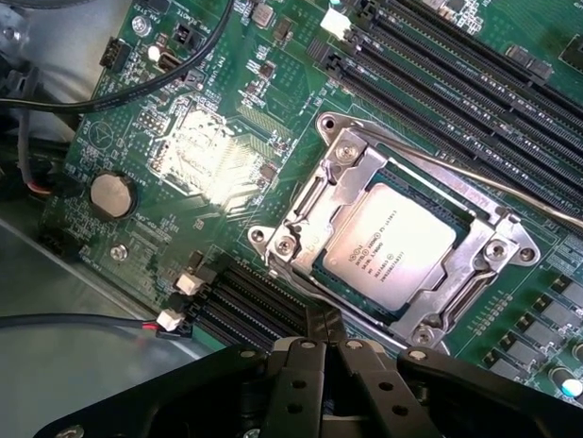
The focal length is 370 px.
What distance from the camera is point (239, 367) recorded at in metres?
0.096

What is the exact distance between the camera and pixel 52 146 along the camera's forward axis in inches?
7.17

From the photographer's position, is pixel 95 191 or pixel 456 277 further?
pixel 95 191

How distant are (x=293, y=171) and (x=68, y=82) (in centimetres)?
12.2

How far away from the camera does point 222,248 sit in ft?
0.551

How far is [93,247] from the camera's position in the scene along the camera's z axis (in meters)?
0.180

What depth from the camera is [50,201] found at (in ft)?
0.586

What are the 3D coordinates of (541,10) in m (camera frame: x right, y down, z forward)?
(0.087, -0.073, 0.129)

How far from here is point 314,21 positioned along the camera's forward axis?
14.2 centimetres

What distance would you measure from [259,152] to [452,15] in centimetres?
8.8

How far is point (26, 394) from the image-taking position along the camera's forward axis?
13.1 cm

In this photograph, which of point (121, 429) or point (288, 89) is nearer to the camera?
point (121, 429)

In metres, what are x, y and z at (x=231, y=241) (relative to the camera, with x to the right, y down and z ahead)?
(-0.027, 0.010, 0.166)

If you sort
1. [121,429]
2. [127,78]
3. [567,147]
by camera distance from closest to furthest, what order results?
[121,429] < [567,147] < [127,78]

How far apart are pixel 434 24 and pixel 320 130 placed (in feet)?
0.182

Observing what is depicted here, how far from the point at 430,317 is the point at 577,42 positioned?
0.113 m

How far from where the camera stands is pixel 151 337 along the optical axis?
0.168 m

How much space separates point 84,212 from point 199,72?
0.286ft

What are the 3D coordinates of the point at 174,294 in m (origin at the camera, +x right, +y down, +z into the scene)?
(-0.049, 0.032, 0.157)

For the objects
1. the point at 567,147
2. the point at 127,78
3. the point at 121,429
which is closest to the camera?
the point at 121,429

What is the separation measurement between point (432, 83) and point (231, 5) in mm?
78

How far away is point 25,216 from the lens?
183mm

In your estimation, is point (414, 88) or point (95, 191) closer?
point (414, 88)
